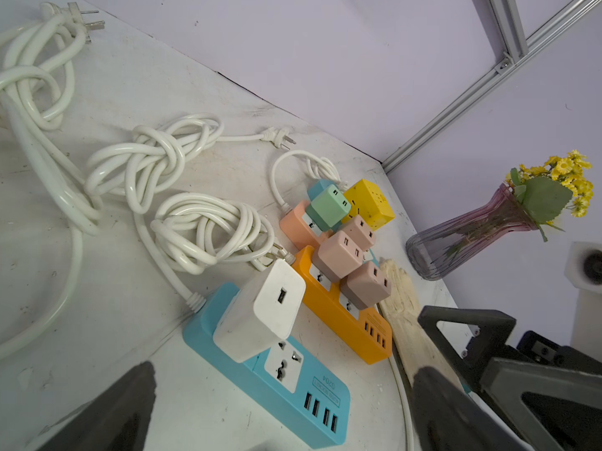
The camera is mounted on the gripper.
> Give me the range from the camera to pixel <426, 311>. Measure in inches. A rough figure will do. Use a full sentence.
Pixel <426, 311> is at a depth of 9 in.
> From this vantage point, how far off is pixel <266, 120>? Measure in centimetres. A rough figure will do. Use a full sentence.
From the lens, pixel <266, 120> is about 51 cm away.
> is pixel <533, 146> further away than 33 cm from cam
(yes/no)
yes
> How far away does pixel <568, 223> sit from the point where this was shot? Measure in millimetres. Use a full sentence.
Pixel <568, 223> is at a depth of 608 mm.
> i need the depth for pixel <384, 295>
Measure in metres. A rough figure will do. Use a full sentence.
Measured from the camera, pixel <384, 295> is 0.33 m away.
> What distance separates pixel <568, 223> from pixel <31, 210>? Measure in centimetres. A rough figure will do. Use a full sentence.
The actual distance between pixel <568, 223> and pixel <31, 210> is close to 86 cm.
